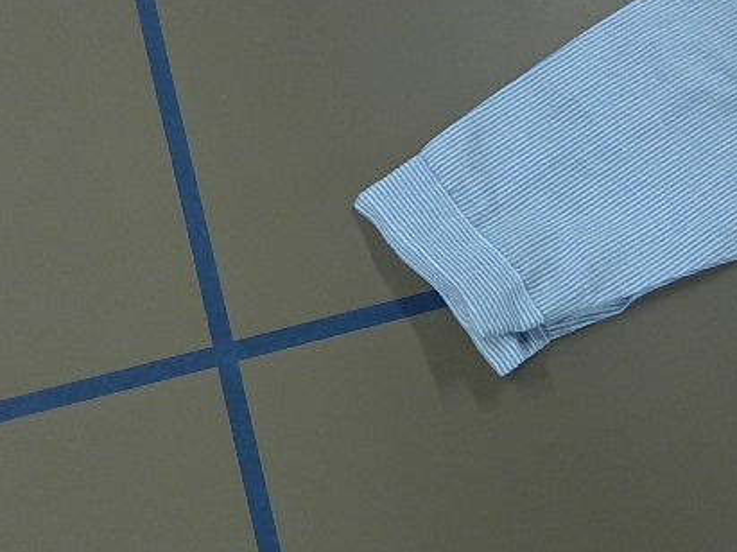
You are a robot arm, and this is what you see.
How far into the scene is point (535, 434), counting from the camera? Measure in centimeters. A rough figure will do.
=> 40
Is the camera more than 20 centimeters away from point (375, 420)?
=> Yes
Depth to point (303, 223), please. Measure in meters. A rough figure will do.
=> 0.42
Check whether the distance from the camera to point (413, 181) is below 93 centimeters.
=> Yes
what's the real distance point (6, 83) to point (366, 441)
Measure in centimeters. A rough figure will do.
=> 26
